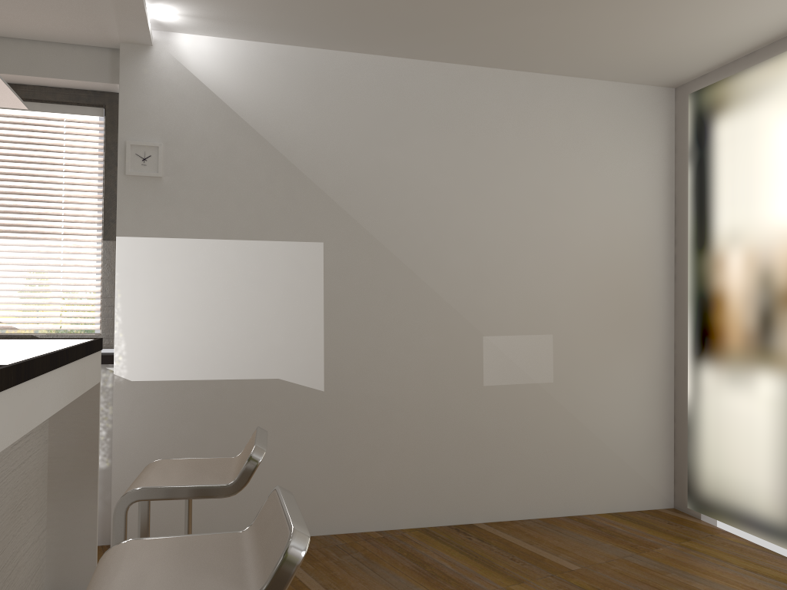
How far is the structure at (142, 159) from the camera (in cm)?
360.2
